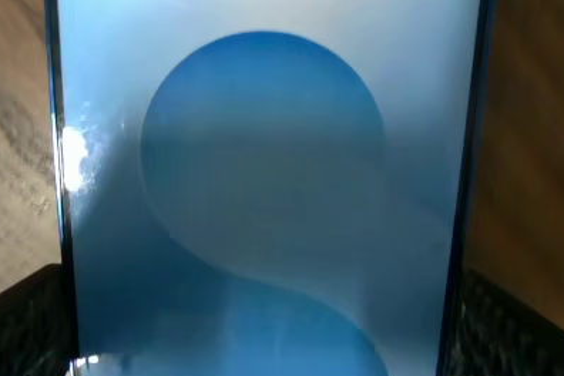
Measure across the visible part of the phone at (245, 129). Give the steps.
Physical span ≈ 7.3 cm
Edges: (54, 129), (474, 129)
Span in the image = 474 - 54 = 420 px
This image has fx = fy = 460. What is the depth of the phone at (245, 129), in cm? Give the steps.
Distance from the camera = focal length * physical span / span in the image = 460 * 7.3 / 420 = 8.0 cm
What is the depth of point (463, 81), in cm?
7.8
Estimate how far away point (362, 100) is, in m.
0.078
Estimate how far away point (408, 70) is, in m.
0.076
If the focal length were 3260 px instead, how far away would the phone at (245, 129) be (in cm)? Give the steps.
Distance from the camera = focal length * physical span / span in the image = 3260 * 7.3 / 420 = 56.7 cm
